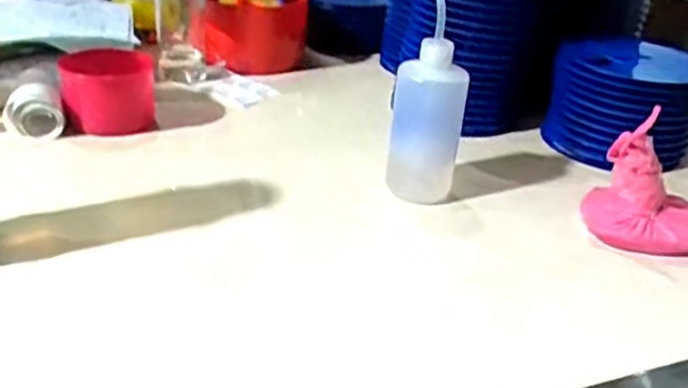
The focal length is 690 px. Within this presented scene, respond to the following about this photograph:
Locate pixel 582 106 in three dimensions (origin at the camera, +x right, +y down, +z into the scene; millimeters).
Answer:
(301, -111, 866)

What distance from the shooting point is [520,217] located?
71.2 centimetres

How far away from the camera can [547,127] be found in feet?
2.99

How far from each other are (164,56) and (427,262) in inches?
21.32

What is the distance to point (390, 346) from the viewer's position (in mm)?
686

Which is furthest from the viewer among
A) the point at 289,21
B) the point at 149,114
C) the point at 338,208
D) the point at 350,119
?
the point at 289,21

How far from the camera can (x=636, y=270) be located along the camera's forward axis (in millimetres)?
642

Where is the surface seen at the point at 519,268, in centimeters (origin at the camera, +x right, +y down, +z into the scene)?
(16.9, 7.2, 66.5)

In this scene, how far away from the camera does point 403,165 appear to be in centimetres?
72.9

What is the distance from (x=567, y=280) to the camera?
650 mm

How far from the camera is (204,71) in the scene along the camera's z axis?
1.03 meters

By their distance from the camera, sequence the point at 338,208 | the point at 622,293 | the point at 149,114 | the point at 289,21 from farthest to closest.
the point at 289,21, the point at 149,114, the point at 338,208, the point at 622,293

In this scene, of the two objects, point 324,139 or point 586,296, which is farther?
point 324,139

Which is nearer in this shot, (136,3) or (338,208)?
(338,208)

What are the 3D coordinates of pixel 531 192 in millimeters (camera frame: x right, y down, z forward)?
(205, -1, 753)

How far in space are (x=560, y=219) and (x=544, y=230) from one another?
0.093 feet

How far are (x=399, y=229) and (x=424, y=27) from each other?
12.42 inches

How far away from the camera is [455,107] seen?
2.251 ft

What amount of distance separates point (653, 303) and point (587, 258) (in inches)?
3.15

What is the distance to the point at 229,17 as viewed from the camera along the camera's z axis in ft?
3.37

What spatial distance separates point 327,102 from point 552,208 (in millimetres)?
370

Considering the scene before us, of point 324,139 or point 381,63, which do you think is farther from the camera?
point 381,63

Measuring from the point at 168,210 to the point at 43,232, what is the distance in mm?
115
